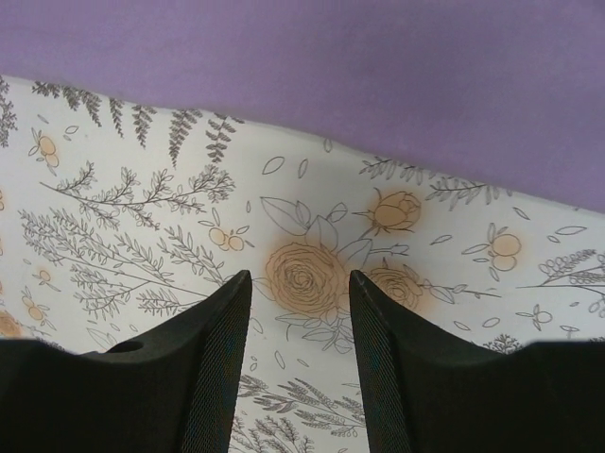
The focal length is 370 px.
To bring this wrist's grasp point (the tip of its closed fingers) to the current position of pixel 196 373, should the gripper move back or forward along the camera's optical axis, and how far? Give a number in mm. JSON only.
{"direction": "back", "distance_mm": 76}

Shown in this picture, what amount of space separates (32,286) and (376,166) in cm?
24.5

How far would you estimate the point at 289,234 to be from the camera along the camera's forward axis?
6.81 inches

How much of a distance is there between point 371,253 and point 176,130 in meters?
0.104

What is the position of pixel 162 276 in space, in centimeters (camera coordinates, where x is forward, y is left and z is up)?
(20.9, 7.9, -2.6)

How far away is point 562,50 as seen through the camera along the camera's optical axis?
0.367ft

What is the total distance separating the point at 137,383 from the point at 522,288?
151mm

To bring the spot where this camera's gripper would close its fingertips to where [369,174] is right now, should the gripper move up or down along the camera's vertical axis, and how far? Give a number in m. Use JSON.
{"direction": "up", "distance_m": 0.042}

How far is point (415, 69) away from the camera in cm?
12.6

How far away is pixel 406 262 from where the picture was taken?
16.1 cm

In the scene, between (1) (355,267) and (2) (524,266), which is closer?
(2) (524,266)

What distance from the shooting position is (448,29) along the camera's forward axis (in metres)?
0.119

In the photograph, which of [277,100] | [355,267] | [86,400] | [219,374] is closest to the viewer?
[86,400]

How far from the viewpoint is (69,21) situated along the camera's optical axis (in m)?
0.157

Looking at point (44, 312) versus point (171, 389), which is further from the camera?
point (44, 312)

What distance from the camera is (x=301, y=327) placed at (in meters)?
0.194

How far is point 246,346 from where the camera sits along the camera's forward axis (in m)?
0.212

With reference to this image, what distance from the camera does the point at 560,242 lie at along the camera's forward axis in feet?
0.457

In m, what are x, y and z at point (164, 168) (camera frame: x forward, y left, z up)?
(0.179, 0.067, 0.030)

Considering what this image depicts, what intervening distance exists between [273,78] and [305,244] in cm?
7.3

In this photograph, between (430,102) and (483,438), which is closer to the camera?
(483,438)

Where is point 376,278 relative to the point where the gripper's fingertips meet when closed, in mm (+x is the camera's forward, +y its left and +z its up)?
(20, -35, -3)

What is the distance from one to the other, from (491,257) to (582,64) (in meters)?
0.072

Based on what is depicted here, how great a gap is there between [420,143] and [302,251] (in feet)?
0.237

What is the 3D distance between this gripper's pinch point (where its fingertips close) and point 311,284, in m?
0.033

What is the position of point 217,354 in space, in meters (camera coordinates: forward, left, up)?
(0.090, 0.021, -0.030)

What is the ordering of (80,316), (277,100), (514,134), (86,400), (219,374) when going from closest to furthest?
(86,400)
(219,374)
(514,134)
(277,100)
(80,316)
